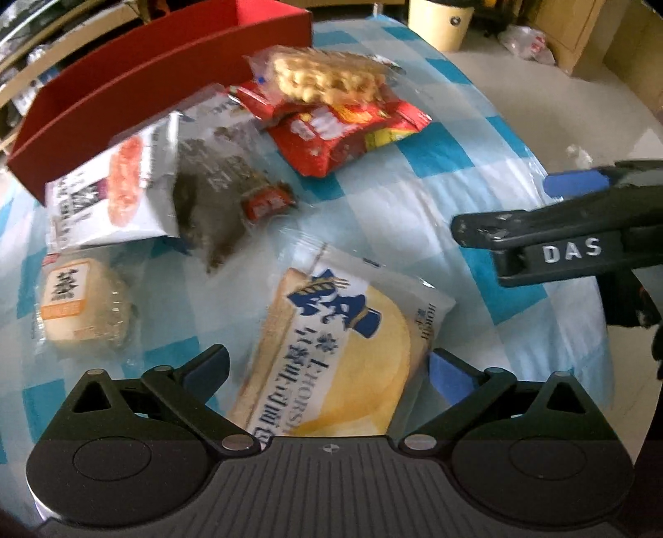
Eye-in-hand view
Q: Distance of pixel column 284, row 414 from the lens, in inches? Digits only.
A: 4.7
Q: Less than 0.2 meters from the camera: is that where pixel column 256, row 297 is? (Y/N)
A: Y
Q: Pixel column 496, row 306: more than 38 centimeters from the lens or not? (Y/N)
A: N
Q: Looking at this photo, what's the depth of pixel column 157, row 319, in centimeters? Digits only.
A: 14.7
